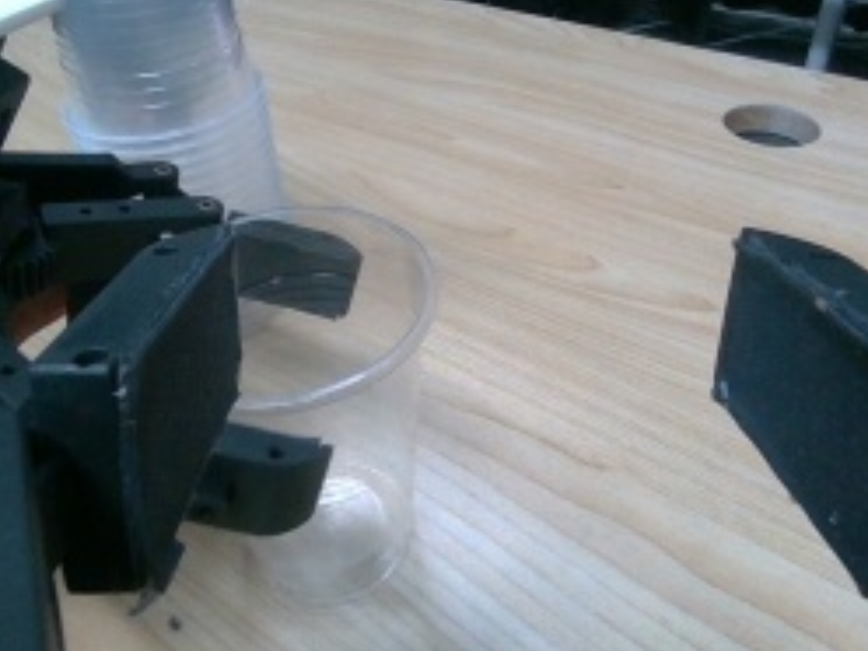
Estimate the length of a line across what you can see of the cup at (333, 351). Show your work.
True size: about 10.9 cm
Endpoints: (329, 604), (336, 208)
Size in the image = sqrt((336 - 329)^2 + (604 - 208)^2) = 396 px
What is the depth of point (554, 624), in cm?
20.3
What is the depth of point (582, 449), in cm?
24.9
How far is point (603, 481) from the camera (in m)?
0.239
